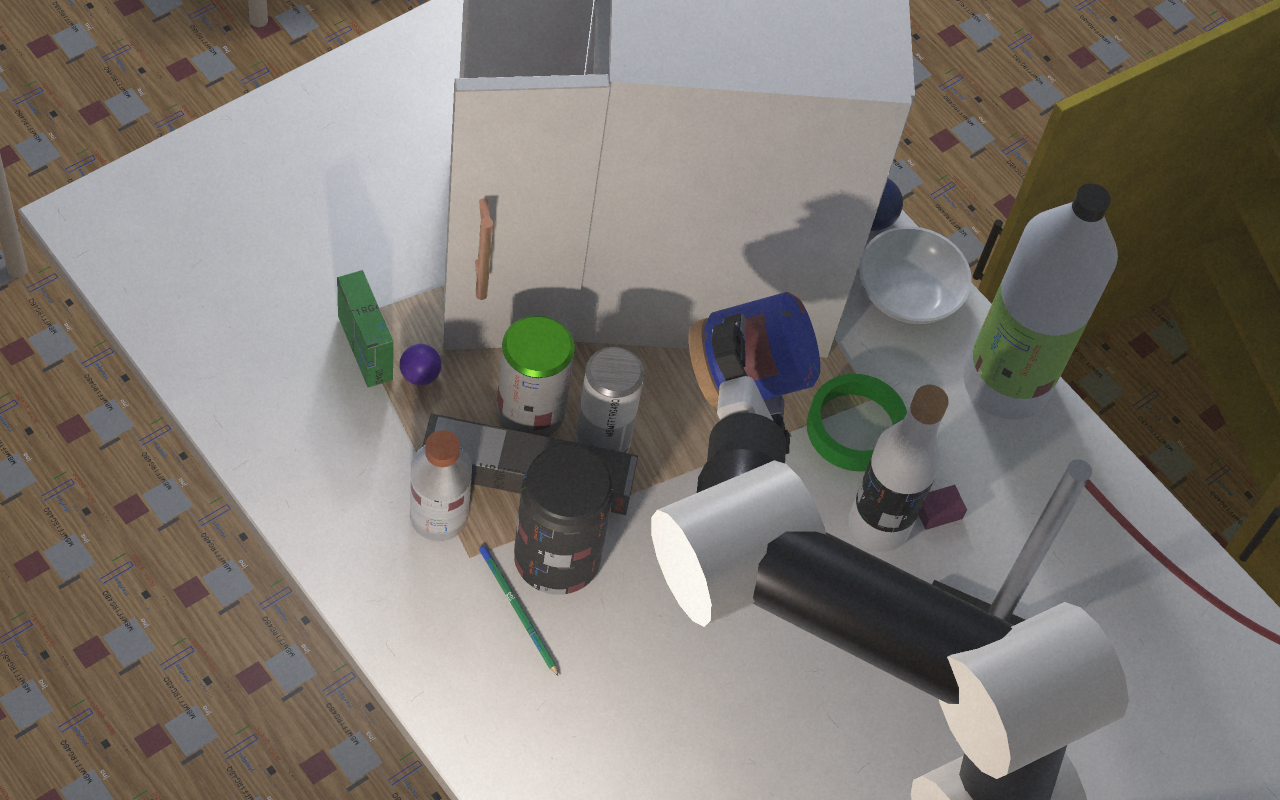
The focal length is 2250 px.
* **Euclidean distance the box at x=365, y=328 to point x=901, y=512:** 52 centimeters
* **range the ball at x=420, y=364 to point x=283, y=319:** 16 centimeters
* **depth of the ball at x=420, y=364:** 211 centimeters
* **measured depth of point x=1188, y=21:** 372 centimeters
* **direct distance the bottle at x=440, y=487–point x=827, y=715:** 40 centimeters
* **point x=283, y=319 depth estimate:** 217 centimeters
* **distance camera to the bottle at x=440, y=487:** 198 centimeters
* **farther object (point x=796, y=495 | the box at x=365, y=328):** the box at x=365, y=328
